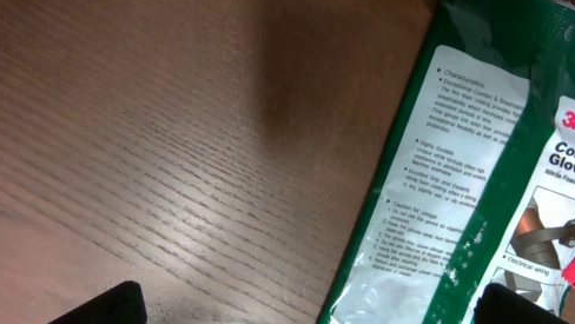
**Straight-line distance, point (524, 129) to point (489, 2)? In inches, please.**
2.5 in

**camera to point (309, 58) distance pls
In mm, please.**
189 mm

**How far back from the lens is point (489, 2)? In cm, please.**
18.0 cm

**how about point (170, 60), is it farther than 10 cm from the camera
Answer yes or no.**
yes

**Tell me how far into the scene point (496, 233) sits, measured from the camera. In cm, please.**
19.4 cm

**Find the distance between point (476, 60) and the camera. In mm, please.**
180 mm

